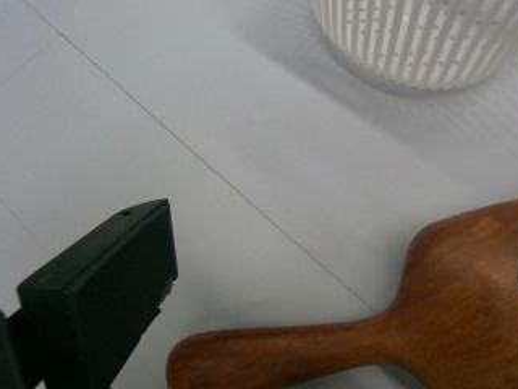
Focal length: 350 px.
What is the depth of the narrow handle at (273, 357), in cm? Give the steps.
Real size ≈ 9.3 cm
Endpoints: (168, 364), (382, 350)
Apparent size = √((382 - 168)² + (364 - 350)²) = 214 px
Distance from the camera = focal length · real size / apparent size = 350 · 9.3 / 214 = 15.2 cm
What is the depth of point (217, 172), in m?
0.192
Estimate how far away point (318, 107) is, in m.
0.198
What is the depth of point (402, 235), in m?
0.175
